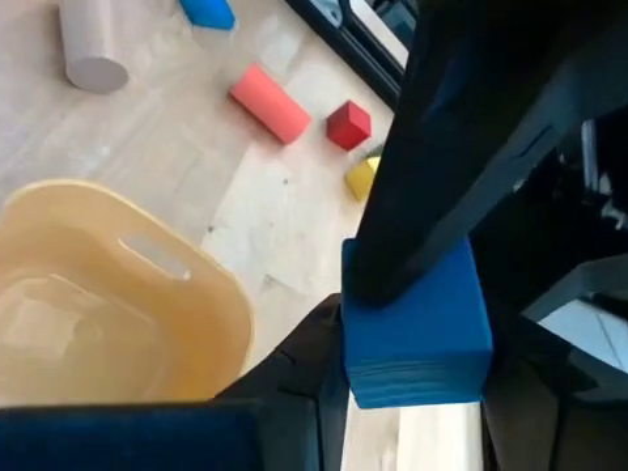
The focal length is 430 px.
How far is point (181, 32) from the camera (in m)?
0.31
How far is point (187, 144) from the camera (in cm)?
27.4
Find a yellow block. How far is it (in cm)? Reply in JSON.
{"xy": [359, 177], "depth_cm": 38.3}
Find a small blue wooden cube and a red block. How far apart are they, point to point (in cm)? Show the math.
Small blue wooden cube: pixel (418, 342), depth ~ 8.1 cm
Red block: pixel (258, 92), depth ~ 31.3 cm
Offset in the image plane ~ 15.5 cm
Depth offset = 31.3 - 8.1 = 23.2 cm
Straight-line distance = sqrt(offset in the image plane**2 + depth offset**2) = sqrt(15.5**2 + 23.2**2) = 27.9 cm
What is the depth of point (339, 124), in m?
0.39
